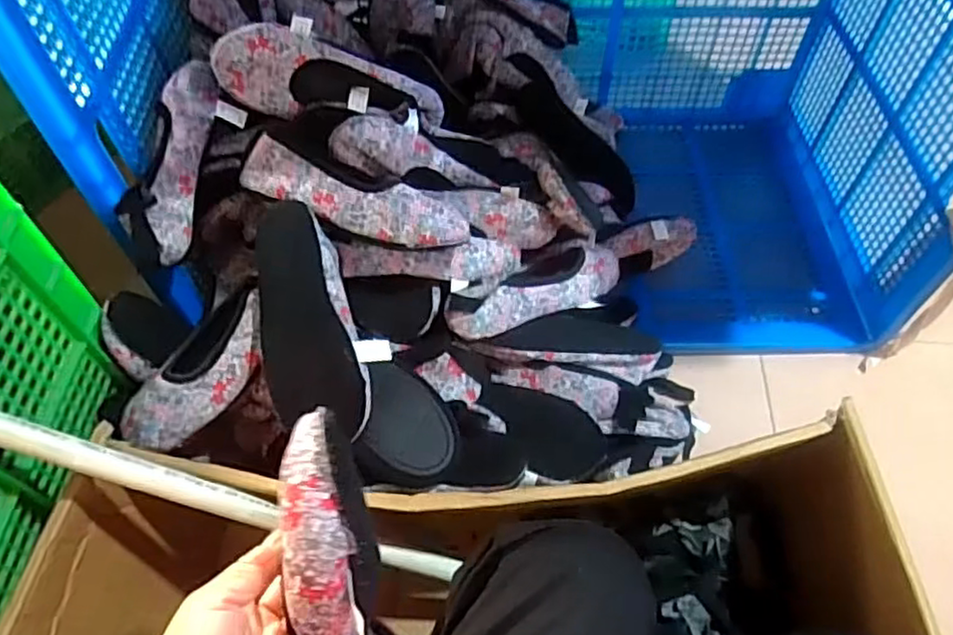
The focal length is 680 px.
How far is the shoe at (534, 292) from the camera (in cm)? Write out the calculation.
Edge pixels: (446, 325), (619, 262)
Real size parallel to the image plane ≈ 22.2 cm
Size in the image = √((619 - 446)² + (325 - 262)²) = 184 px
Distance = focal length · real size / size in the image = 680 · 22.2 / 184 = 82.0 cm
